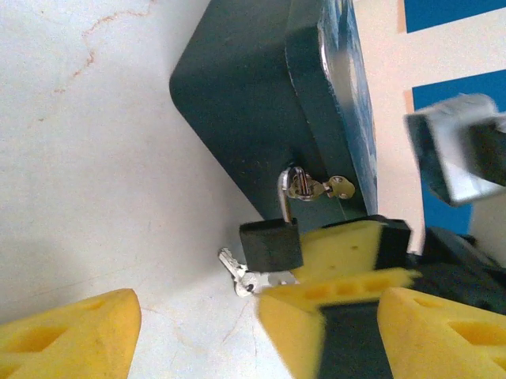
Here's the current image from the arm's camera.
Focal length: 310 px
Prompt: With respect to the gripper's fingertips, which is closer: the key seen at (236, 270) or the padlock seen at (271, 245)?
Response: the padlock

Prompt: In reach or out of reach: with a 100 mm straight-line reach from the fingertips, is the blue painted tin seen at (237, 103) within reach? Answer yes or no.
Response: yes

